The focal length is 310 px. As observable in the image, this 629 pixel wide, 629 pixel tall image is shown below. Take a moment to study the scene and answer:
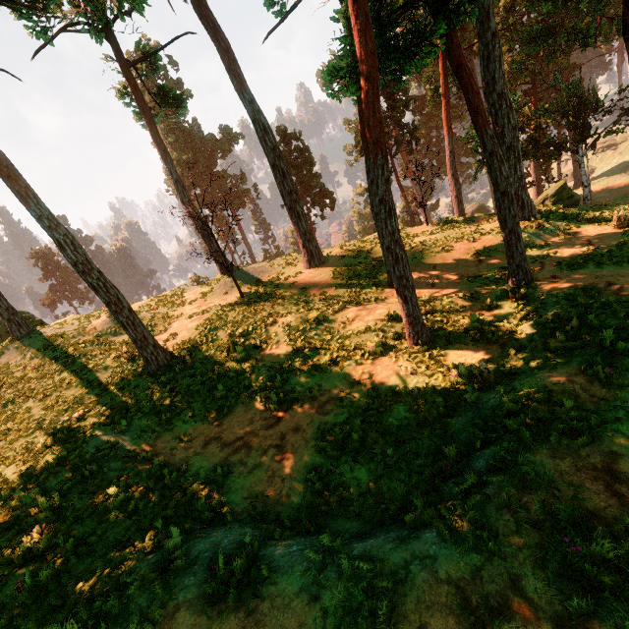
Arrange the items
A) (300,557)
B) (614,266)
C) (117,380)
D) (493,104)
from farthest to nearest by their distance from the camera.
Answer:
(493,104), (117,380), (614,266), (300,557)

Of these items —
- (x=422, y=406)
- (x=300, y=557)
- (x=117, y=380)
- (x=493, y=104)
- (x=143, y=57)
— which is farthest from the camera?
(x=143, y=57)

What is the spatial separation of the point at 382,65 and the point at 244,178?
5136 centimetres

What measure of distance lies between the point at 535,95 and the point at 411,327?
44070mm

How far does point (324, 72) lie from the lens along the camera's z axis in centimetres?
862

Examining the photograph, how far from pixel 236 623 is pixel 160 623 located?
126 centimetres

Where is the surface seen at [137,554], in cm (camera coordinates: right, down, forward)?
(-351, 476, 623)

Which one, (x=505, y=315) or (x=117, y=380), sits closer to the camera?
(x=505, y=315)

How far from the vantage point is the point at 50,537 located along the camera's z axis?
726cm

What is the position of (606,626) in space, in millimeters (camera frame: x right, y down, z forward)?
(3307, 3529, 3557)

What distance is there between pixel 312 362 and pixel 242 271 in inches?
501

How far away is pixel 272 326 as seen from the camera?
1436 cm

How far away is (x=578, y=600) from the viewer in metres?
3.68

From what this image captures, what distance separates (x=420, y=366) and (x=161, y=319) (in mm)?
14570

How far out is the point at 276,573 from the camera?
5.07 meters

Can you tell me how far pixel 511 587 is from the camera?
4008mm

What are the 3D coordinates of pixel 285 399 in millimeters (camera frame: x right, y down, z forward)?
(-981, 2876, 10641)

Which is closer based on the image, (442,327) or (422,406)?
(422,406)

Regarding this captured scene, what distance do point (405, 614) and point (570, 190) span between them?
27.0 meters

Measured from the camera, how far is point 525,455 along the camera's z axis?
17.7 feet

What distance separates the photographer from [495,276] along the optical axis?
13766mm

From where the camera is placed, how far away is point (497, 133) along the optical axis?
16.2 metres

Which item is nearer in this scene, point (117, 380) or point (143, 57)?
point (117, 380)
